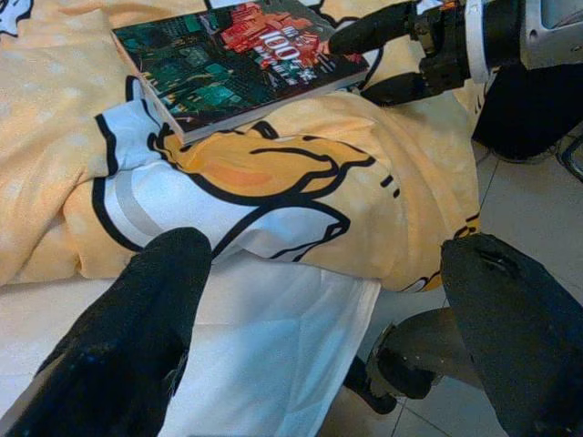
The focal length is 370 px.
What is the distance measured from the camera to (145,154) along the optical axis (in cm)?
22.6

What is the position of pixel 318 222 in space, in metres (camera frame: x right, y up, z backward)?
(0.016, 0.000, -0.239)

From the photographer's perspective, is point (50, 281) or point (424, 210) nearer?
point (50, 281)

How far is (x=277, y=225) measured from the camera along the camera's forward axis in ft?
0.734

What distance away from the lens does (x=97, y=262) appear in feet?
0.692

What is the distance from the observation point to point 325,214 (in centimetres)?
23.9

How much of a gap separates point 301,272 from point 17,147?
20.3 centimetres

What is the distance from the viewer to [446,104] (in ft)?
1.286

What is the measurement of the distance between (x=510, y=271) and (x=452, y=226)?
0.320 meters

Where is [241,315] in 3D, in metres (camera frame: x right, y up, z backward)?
(-0.037, -0.066, -0.265)

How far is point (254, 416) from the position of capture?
0.267 meters

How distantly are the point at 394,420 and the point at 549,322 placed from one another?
0.862 meters

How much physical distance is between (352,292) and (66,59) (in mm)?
296

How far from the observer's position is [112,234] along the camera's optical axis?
198 mm

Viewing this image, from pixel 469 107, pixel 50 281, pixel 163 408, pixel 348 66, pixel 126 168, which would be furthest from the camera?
pixel 469 107

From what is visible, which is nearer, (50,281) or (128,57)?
(50,281)

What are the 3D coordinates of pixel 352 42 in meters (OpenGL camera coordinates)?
(0.050, 0.155, -0.316)

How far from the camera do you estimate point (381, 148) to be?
0.954 feet

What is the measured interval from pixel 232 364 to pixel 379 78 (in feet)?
0.956

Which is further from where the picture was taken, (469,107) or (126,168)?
(469,107)

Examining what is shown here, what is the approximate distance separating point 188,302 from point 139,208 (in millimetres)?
132

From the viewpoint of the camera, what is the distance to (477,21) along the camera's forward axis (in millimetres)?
247

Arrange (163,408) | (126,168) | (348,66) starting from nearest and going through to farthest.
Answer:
(163,408)
(126,168)
(348,66)
